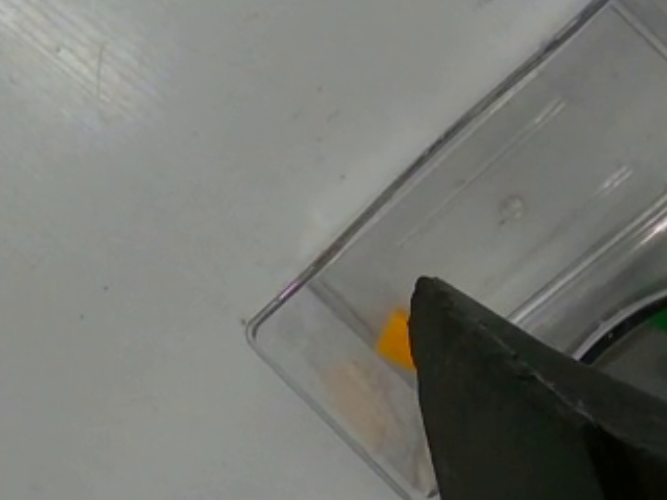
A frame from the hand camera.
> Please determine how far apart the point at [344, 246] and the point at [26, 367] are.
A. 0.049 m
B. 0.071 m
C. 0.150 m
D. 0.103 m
C
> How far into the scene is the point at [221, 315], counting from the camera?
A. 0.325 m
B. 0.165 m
A
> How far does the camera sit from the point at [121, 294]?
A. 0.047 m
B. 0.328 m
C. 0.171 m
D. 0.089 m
B
